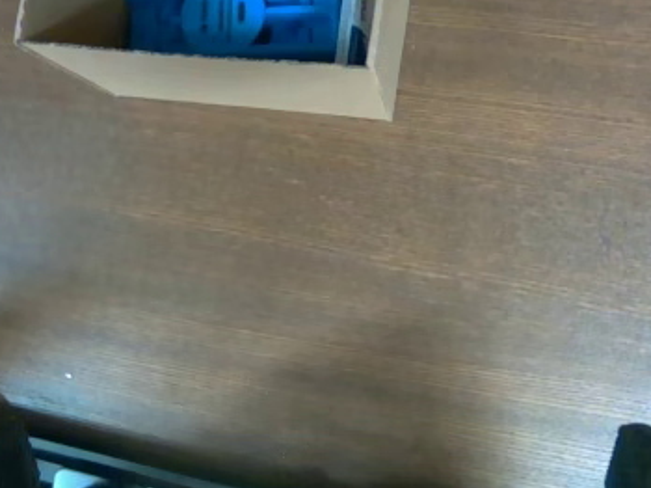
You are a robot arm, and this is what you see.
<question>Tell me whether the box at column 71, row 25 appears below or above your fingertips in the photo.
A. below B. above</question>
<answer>B</answer>
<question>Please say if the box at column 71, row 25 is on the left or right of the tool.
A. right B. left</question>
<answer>B</answer>
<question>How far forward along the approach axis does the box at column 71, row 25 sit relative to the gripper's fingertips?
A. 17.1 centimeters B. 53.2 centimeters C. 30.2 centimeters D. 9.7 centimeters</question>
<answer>C</answer>
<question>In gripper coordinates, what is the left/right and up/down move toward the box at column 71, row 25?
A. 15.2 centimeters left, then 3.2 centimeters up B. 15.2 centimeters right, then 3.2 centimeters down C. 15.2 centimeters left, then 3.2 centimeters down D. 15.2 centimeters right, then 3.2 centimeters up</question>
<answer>A</answer>
